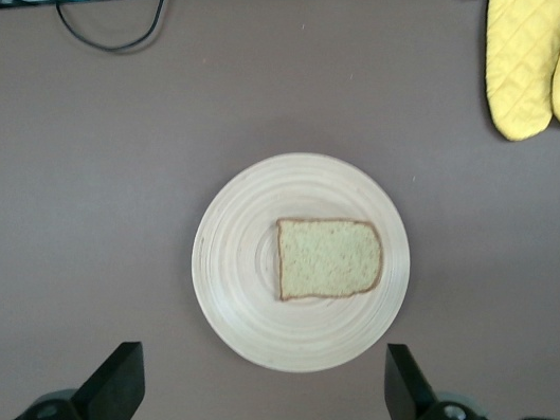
The plate @ (234, 272) and the surface at (133, 101) sit about 11.5 inches from each other.
The depth of the plate @ (234, 272) is 23.1 inches.
Relative to the camera, the toast @ (328, 259) sits at a depth of 22.7 inches.
The front-to-back separation from the surface at (427, 391) back to the surface at (133, 101) is 19.3 inches.
In camera coordinates, the surface at (519, 267) has a depth of 24.1 inches.
The distance from the surface at (431, 199) to the surface at (38, 31) is 24.8 inches.
